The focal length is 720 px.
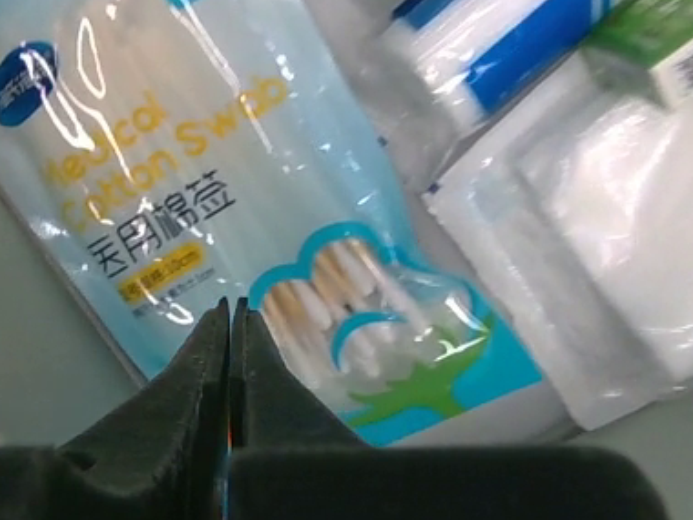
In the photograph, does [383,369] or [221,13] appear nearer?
[221,13]

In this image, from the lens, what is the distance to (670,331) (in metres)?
0.19

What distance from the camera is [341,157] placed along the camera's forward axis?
0.539 feet

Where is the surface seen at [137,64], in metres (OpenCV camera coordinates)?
(-0.048, -0.045, 0.158)

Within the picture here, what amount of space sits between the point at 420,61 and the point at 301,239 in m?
0.05

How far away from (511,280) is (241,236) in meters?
0.08

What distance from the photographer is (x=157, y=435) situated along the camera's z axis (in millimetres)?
83

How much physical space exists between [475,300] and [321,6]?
8.1 centimetres

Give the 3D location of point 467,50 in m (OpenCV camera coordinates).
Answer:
(0.026, -0.046, 0.158)

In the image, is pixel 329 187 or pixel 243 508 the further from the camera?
pixel 329 187

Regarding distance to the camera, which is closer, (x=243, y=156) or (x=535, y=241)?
(x=243, y=156)

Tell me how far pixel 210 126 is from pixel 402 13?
0.05 metres

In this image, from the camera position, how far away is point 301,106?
16.0 centimetres

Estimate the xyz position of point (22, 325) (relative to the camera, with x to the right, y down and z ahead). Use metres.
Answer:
(-0.073, 0.015, 0.155)

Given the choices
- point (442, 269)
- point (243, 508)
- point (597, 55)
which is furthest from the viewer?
point (442, 269)

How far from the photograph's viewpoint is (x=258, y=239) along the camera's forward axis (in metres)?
0.17

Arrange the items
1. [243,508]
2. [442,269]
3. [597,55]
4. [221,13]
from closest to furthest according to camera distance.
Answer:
[243,508] < [221,13] < [597,55] < [442,269]

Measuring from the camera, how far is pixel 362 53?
6.55 inches

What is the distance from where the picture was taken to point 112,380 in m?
0.18

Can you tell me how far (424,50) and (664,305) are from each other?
0.09 meters

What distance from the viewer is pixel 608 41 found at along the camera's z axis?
0.551 ft

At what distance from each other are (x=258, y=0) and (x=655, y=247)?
0.383 feet

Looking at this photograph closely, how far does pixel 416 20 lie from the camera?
0.16 metres
